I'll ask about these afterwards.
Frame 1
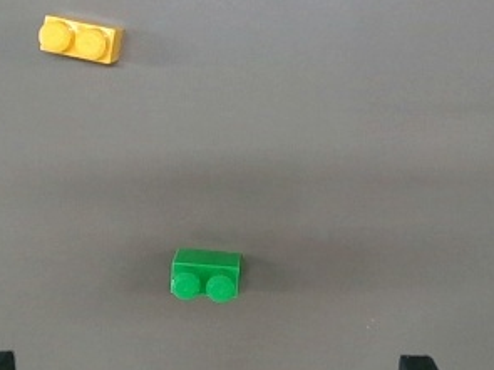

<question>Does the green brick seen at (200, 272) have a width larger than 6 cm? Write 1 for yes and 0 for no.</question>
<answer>0</answer>
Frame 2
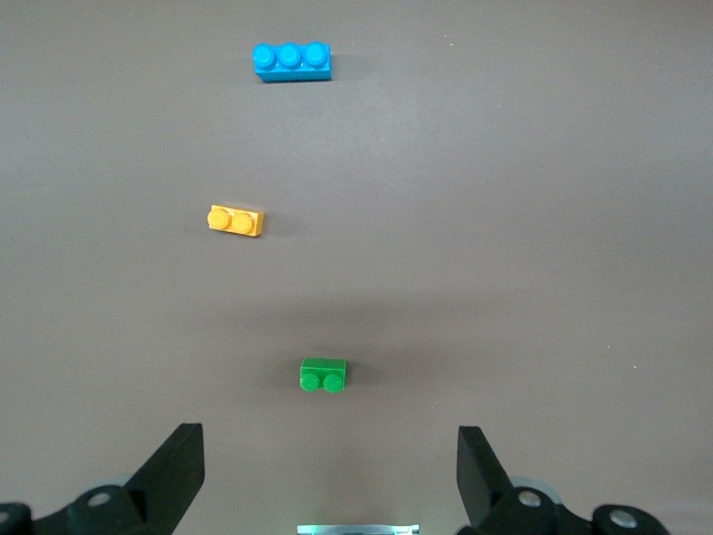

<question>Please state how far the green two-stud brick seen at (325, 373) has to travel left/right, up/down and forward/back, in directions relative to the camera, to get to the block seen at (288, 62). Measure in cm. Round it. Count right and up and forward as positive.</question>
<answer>[-4, 40, -7]</answer>
